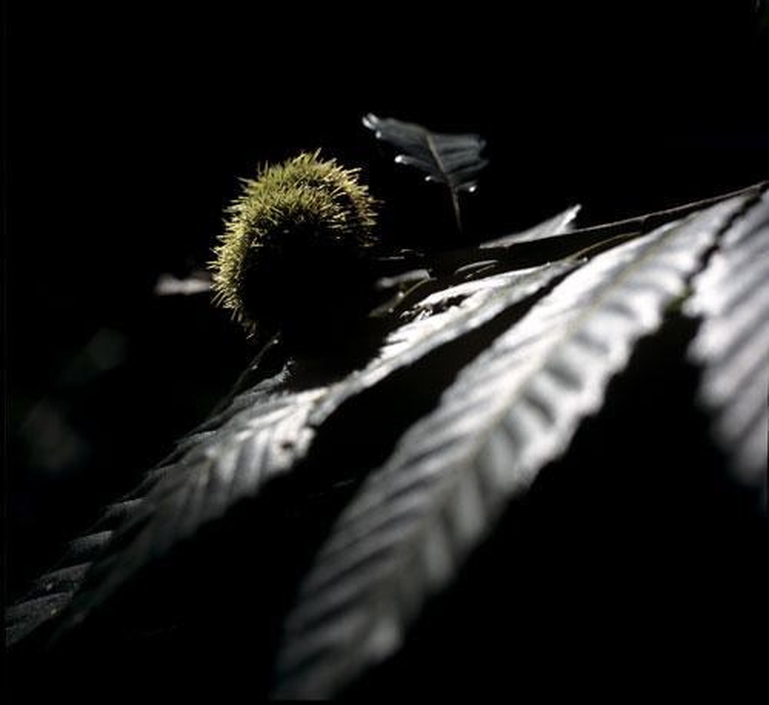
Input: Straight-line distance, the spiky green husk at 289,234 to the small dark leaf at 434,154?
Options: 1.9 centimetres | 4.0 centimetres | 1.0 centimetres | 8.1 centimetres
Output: 8.1 centimetres
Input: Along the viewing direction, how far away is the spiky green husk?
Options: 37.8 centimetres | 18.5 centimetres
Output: 18.5 centimetres
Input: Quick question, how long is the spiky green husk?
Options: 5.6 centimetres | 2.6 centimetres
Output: 5.6 centimetres
